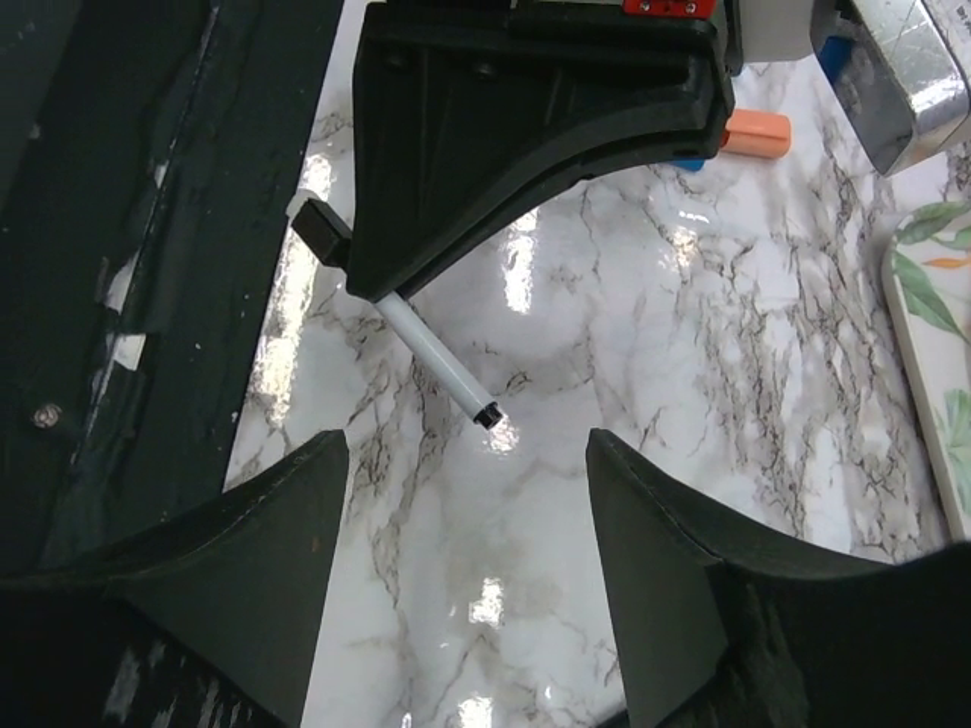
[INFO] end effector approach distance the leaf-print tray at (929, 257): 0.19m.
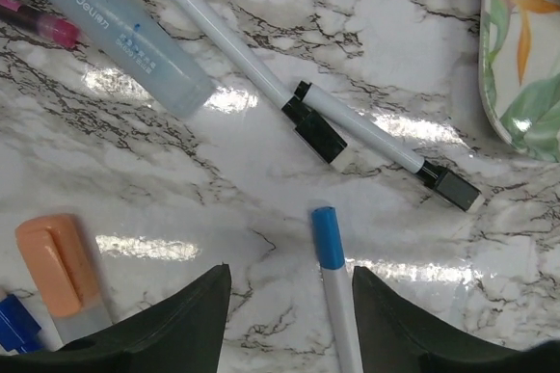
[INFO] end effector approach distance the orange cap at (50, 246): 0.02m.
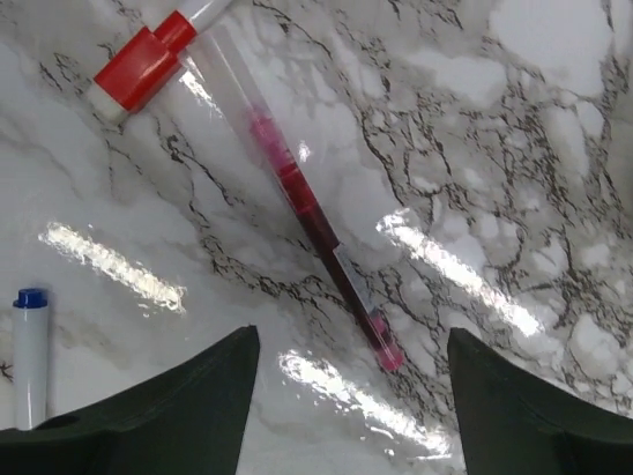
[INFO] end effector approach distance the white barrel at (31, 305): 0.01m.
